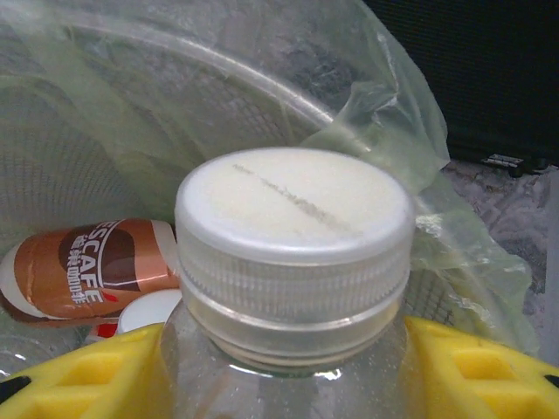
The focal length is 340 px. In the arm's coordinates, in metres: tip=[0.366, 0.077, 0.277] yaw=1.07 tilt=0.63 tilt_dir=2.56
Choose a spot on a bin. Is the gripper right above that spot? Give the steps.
Bin: at (131, 113)
Where the gripper would land: (284, 338)
Gap right in the image ≈ -0.048 m
Gap up in the image ≈ 0.071 m
Image right, in the arm's axes = (cos(yaw), sin(yaw)) = (cos(1.07), sin(1.07)) = (0.480, 0.877)
Image up, in the arm's axes = (-sin(yaw), cos(yaw)) = (-0.877, 0.480)
Move = gap right * image right + gap up * image up = -0.048 * (0.480, 0.877) + 0.071 * (-0.877, 0.480) = (-0.085, -0.008) m
New position = tip + move = (0.366, 0.077) + (-0.085, -0.008) = (0.281, 0.069) m
Length of the move = sqrt((-0.085)^2 + (-0.008)^2) = 0.085 m
Lined up (within 0.02 m)? 0.085 >= 0.02, so no
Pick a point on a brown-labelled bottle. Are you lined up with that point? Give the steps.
Brown-labelled bottle: at (87, 266)
Where the gripper would land: (284, 338)
Gap right in the image ≈ -0.091 m
Gap up in the image ≈ 0.023 m
Image right, in the arm's axes = (cos(yaw), sin(yaw)) = (cos(1.07), sin(1.07)) = (0.480, 0.877)
Image up, in the arm's axes = (-sin(yaw), cos(yaw)) = (-0.877, 0.480)
Move = gap right * image right + gap up * image up = -0.091 * (0.480, 0.877) + 0.023 * (-0.877, 0.480) = (-0.064, -0.069) m
New position = tip + move = (0.366, 0.077) + (-0.064, -0.069) = (0.302, 0.008) m
Length of the move = sqrt((-0.064)^2 + (-0.069)^2) = 0.094 m
Lined up (within 0.02 m)? 0.094 >= 0.02, so no
